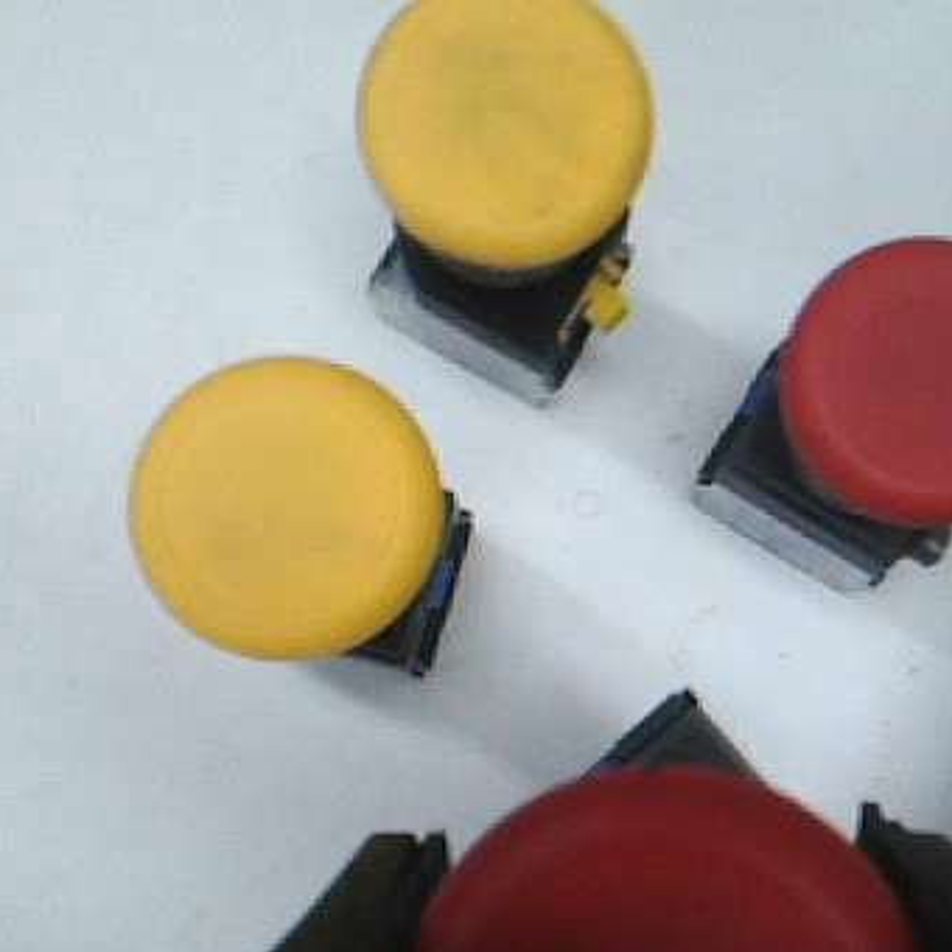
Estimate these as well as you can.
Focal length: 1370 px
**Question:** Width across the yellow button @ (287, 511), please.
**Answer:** 0.037 m

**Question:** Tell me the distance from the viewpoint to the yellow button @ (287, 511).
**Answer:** 0.170 m

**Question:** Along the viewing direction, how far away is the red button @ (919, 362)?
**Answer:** 0.179 m

